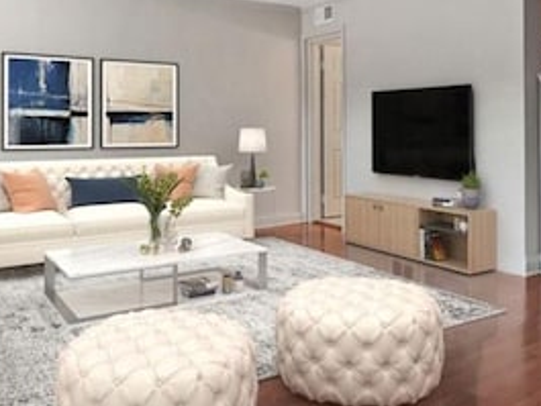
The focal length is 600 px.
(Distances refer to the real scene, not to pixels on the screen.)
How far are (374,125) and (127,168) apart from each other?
2.40 m

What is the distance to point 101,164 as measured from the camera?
5795 mm

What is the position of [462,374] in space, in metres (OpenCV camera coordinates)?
(0.90, 0.78, 2.80)

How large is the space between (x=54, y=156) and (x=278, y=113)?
2.39 metres

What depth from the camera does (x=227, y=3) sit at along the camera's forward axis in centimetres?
637

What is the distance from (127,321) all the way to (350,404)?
0.96 meters

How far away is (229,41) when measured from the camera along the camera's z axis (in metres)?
6.42

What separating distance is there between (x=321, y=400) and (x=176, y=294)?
1640mm

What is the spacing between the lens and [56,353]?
3254mm

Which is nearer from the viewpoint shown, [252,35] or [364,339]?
[364,339]

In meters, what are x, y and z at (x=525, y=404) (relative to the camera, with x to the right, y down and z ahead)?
(1.06, 0.82, 2.48)

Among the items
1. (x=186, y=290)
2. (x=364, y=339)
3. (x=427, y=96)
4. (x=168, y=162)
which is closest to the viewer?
(x=364, y=339)

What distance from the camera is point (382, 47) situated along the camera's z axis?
563cm

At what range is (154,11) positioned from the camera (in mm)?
6008

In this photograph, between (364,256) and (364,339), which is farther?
(364,256)

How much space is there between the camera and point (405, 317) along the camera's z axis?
2.51m

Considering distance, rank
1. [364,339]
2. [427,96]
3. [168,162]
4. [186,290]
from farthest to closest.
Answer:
[168,162], [427,96], [186,290], [364,339]

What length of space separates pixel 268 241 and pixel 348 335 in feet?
11.5

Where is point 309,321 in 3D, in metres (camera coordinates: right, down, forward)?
(0.18, 0.49, 2.60)

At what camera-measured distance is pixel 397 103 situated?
543 cm

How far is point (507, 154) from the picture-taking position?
448 cm

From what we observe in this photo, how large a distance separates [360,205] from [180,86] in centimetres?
224

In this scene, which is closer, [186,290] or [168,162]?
[186,290]
